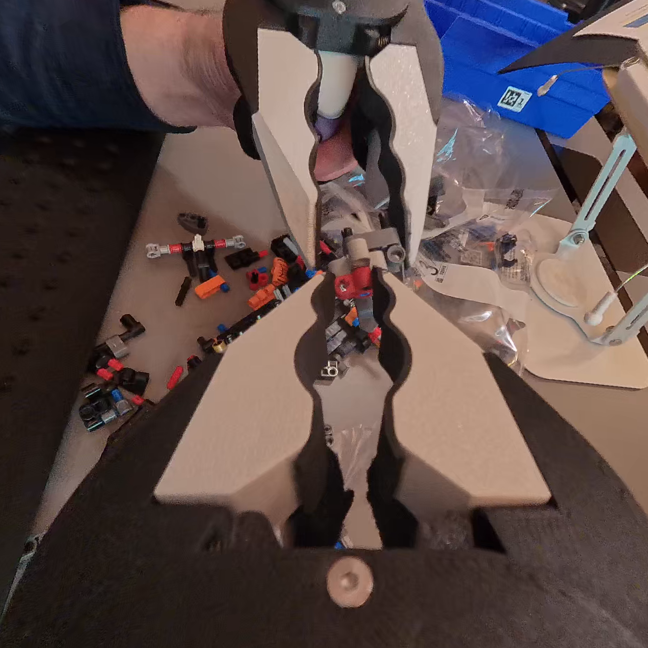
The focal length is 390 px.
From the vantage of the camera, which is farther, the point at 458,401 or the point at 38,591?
the point at 458,401

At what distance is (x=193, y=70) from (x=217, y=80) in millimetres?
24

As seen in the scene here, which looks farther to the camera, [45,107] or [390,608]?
[45,107]

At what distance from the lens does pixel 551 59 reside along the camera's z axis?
41.0cm

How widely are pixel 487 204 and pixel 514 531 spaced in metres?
0.304

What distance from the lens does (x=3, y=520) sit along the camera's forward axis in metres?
0.192

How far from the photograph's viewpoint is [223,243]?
1.013 ft

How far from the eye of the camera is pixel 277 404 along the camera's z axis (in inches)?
3.21

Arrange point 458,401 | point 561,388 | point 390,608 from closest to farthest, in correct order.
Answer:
point 390,608
point 458,401
point 561,388

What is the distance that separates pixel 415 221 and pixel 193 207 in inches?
9.51

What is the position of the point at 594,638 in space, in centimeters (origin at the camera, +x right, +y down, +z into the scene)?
(3.1, 3.6, 4.3)

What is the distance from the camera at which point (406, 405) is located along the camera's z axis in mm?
79

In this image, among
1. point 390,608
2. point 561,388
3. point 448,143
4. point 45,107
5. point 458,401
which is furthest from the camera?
point 448,143

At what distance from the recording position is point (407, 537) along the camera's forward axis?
234mm

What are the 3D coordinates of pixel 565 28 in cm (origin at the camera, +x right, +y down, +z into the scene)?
(41.8, -51.2, 62.4)

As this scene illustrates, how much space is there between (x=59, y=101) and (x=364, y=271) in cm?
28.0

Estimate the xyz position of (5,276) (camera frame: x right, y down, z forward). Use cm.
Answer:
(-19.0, -2.9, 24.8)

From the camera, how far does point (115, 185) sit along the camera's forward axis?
302mm

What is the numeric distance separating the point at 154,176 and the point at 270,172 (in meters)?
0.238

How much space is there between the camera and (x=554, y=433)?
0.072 metres

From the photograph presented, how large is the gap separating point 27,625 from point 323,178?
21.3 cm

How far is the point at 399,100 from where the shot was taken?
6.42 inches

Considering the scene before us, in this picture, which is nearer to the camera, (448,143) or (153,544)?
(153,544)
